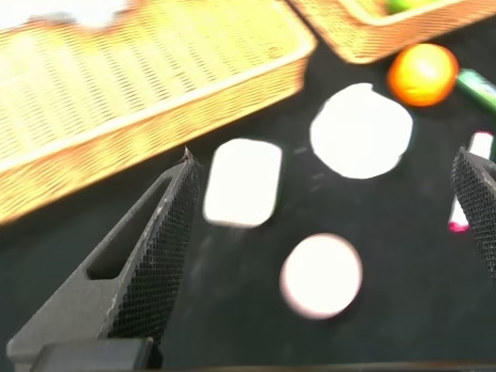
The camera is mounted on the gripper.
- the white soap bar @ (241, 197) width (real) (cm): 6.7
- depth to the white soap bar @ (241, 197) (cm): 32.4
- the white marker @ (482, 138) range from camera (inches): 17.4
